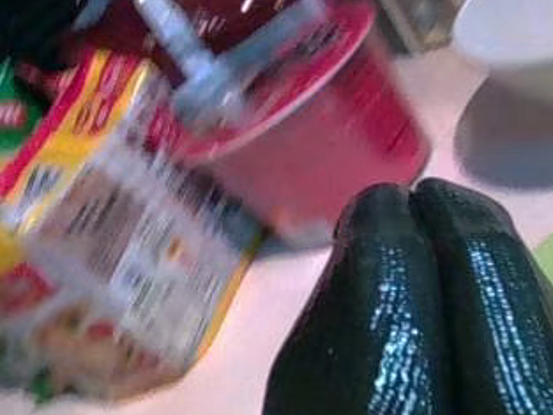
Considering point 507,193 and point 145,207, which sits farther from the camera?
point 145,207

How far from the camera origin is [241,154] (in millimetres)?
366

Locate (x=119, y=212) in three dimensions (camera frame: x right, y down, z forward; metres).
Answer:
(-0.081, 0.002, 0.386)

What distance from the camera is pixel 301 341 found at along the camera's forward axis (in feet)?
0.24

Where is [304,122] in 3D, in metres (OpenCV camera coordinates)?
(0.014, -0.042, 0.356)

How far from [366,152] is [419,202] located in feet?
0.95

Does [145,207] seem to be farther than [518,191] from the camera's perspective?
Yes

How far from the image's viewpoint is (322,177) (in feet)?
1.23

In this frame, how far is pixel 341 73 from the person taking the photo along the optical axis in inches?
13.98

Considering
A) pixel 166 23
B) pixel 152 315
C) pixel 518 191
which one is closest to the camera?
pixel 518 191

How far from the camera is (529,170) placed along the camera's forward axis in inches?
13.05

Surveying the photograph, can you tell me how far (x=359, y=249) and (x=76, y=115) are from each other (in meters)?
0.37

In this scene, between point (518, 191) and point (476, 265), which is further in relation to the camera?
point (518, 191)

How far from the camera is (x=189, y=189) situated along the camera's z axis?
0.42 meters

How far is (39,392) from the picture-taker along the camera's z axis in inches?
19.66

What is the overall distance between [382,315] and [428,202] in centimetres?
2.4

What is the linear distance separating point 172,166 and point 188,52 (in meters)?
0.09

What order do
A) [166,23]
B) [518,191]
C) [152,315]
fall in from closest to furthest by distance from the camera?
[518,191]
[152,315]
[166,23]

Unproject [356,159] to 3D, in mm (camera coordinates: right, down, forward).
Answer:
(42, -25, 375)

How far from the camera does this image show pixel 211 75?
1.518ft

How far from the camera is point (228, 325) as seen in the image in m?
0.41

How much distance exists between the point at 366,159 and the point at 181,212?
112mm

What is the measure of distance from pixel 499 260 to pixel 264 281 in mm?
357
